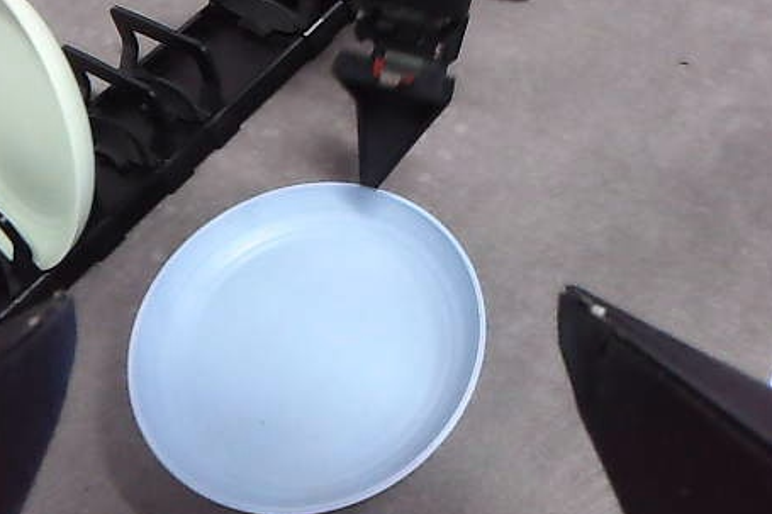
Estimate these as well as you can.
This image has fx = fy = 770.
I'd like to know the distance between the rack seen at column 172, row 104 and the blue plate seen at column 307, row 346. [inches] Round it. 8 in
